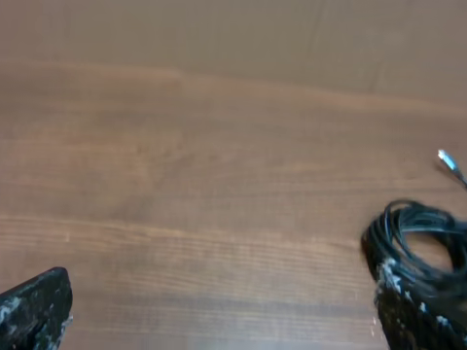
Along the camera's viewing axis, the coil near (433, 247) is 32.7 centimeters out.
With respect to the fingers, the coil near (433, 247) is located on the right.
